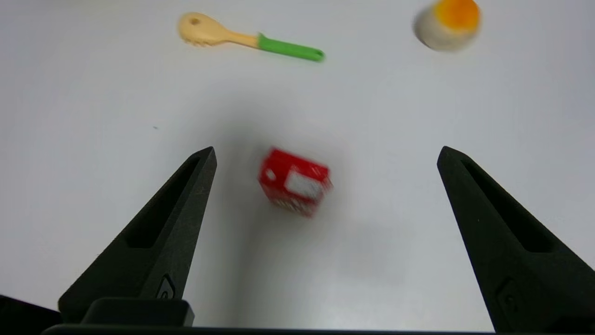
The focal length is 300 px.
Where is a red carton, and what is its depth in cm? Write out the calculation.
Location: (294, 179)
Opposite edges: (260, 169), (324, 194)
Apparent size = √((324 − 260)² + (194 − 169)²) = 69 px
True size ≈ 5.2 cm
Depth = focal length × true size / apparent size = 300 × 5.2 / 69 = 22.6 cm
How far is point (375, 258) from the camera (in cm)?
29.9
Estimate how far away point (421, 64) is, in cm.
36.6
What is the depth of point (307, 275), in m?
0.29
